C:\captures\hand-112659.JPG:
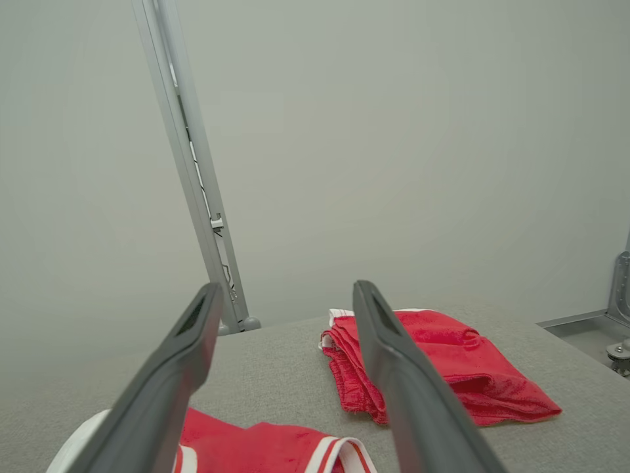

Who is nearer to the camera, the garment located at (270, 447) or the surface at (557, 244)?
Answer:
The garment located at (270, 447).
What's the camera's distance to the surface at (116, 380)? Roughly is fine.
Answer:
386 mm.
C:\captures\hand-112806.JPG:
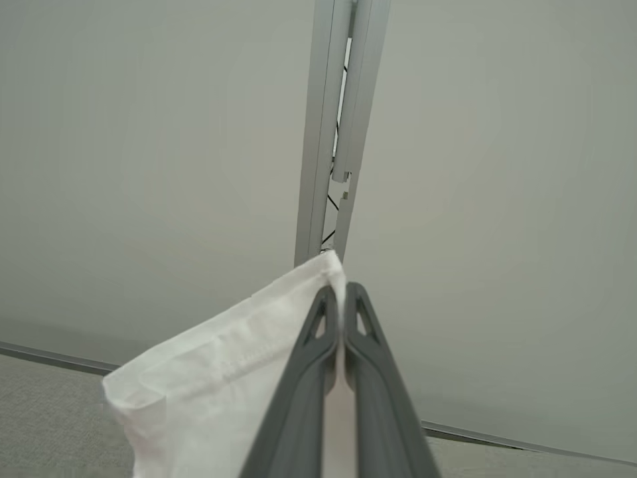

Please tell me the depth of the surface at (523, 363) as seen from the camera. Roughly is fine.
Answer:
479 mm.
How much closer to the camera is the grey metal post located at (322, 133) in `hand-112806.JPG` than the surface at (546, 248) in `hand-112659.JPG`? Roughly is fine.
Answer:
429 mm.
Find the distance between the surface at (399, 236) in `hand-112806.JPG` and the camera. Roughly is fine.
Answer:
426 mm.
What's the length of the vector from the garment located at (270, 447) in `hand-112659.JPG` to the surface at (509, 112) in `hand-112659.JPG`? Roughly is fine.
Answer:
768 mm.
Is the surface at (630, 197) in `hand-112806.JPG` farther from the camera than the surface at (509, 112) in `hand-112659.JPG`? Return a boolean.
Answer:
False
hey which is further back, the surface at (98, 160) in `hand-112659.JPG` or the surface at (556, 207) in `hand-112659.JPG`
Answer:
The surface at (556, 207) in `hand-112659.JPG`.
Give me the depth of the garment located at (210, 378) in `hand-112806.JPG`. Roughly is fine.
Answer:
124 mm.
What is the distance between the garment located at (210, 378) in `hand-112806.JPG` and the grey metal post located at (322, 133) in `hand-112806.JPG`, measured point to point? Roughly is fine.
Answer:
317 mm.
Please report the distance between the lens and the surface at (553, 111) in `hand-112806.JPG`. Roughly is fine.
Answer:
330 mm.
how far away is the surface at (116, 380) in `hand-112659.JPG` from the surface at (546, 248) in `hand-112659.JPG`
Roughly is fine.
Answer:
916 mm.
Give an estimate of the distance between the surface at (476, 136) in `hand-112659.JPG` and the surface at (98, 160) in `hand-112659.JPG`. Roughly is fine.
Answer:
775 mm.
